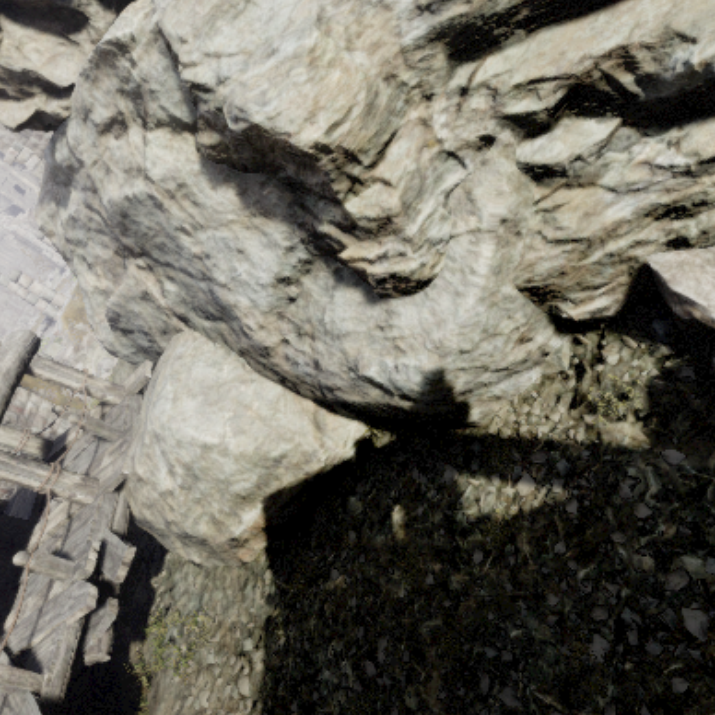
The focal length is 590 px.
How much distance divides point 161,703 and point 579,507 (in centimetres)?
679

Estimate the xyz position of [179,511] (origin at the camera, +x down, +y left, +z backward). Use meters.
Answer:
(2.19, 2.60, -8.44)

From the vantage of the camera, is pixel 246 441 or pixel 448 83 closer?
pixel 448 83

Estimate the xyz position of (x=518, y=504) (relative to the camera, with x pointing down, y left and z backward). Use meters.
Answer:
(1.37, -1.50, -5.98)

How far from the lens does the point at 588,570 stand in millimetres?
5232

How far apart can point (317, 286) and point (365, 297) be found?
71 cm

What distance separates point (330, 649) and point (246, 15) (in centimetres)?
667

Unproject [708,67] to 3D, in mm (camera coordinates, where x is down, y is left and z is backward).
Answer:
(-2080, -2462, -4351)

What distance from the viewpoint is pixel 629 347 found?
19.2ft

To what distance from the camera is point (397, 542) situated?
6863 mm

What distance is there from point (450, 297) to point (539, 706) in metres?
3.41

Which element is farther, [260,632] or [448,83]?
[260,632]

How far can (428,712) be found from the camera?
5693 millimetres

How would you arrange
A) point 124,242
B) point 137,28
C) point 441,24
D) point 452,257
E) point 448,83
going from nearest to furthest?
point 441,24, point 448,83, point 452,257, point 137,28, point 124,242

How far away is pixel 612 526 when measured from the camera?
207 inches

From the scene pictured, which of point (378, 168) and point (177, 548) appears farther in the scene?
point (177, 548)

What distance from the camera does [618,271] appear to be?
5566 millimetres

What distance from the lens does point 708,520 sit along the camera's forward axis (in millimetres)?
4748

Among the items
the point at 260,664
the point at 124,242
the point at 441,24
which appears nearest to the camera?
the point at 441,24

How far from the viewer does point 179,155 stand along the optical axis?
674 centimetres

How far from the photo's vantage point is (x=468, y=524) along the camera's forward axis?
628 centimetres

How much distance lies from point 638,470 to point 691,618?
1.15 meters

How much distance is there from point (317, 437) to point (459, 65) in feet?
15.1
